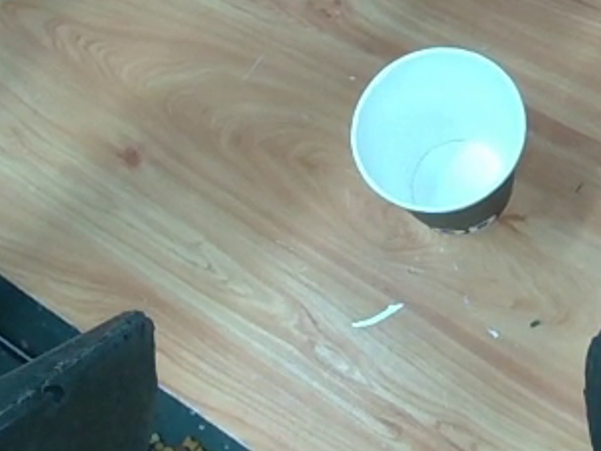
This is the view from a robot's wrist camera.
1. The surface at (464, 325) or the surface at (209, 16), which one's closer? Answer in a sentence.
Of the surface at (464, 325) and the surface at (209, 16), the one nearer the lens is the surface at (464, 325).
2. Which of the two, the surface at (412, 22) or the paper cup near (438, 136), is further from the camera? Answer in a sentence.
Of the surface at (412, 22) and the paper cup near (438, 136), the one farther from the camera is the surface at (412, 22).
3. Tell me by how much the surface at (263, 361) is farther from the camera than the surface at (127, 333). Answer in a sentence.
In this image, the surface at (263, 361) is behind the surface at (127, 333) by roughly 40.0 cm.
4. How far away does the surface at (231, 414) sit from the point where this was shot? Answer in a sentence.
The picture puts the surface at (231, 414) at a depth of 53.5 cm.
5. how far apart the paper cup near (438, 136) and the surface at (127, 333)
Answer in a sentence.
The estimated distance from the surface at (127, 333) to the paper cup near (438, 136) is 35.2 cm.
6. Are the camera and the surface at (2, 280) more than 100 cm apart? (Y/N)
N
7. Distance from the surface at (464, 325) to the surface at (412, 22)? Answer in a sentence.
The straight-line distance between the surface at (412, 22) and the surface at (464, 325) is 20.8 cm.
